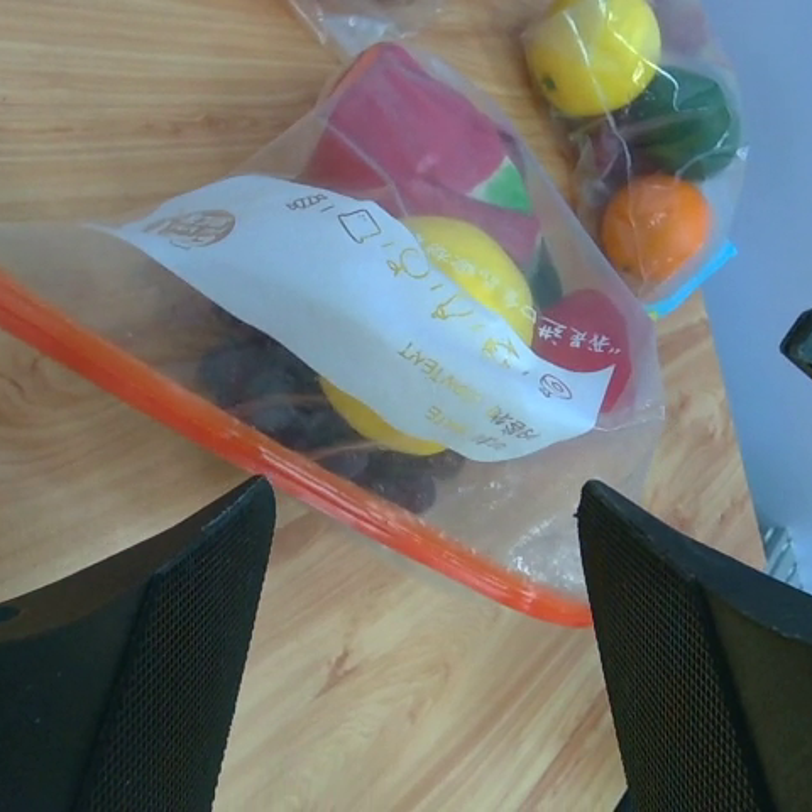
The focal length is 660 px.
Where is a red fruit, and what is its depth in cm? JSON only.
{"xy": [577, 351], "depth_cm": 20.0}
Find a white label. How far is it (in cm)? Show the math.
Pixel: (313, 266)
Opposite edges: (315, 370), (408, 230)
Span in the image = √((408 - 315)² + (370 - 230)²) = 168 px
Real span ≈ 4.5 cm
Distance = focal length × real span / span in the image = 660 × 4.5 / 168 = 17.7 cm
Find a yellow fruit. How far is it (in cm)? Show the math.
Pixel: (592, 51)
Opposite edges: (526, 59), (658, 59)
Span in the image = 658 - 526 = 132 px
Real span ≈ 8.2 cm
Distance = focal length × real span / span in the image = 660 × 8.2 / 132 = 41.0 cm
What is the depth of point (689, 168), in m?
0.443
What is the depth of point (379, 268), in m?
0.168
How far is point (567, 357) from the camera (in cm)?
19.4
